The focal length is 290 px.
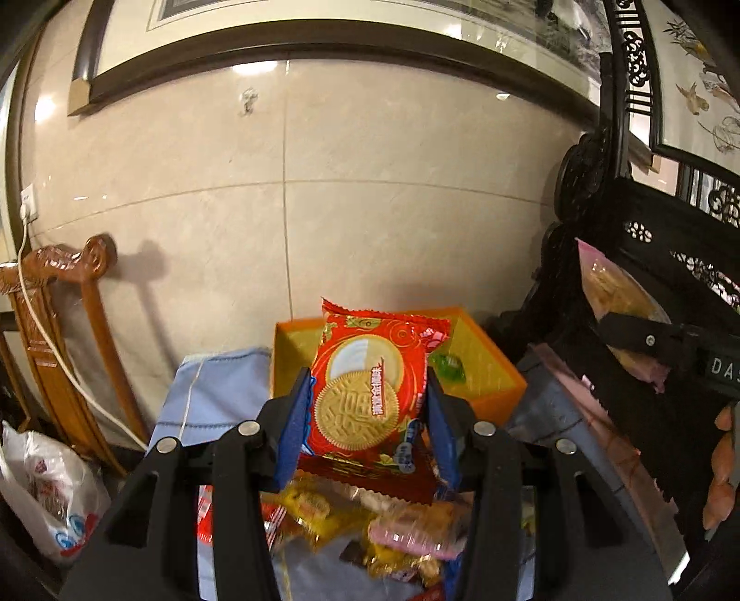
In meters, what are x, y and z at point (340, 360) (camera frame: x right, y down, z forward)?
(-0.010, 0.021, 0.109)

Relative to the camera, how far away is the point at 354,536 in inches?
10.17

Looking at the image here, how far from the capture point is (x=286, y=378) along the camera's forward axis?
1.311 ft

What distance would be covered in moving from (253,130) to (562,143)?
567 millimetres

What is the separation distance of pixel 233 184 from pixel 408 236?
29.2 centimetres

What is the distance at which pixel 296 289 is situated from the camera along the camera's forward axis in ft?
1.561

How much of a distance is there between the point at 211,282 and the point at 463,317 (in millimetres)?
449

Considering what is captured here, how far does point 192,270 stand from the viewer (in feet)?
1.379

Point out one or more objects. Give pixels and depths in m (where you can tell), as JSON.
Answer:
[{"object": "open orange box", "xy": [499, 383], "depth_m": 0.391}, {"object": "light blue cloth", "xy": [217, 389], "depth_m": 0.437}, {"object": "wooden chair", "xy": [60, 324]}, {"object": "green sweet", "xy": [447, 367], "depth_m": 0.489}, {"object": "white plastic bag", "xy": [50, 499]}, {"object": "red biscuit packet", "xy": [370, 393], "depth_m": 0.099}]

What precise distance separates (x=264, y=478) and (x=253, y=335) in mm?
485

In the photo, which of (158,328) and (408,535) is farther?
(158,328)

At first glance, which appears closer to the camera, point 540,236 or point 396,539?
point 396,539

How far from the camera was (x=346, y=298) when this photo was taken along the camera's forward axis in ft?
1.649

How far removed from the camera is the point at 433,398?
9.7 centimetres

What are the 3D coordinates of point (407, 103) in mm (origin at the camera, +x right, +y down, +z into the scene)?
(61, -303, 346)

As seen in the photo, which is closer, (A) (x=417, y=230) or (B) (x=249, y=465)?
(B) (x=249, y=465)

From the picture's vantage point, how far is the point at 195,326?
474 millimetres

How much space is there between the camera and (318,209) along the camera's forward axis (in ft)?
1.355
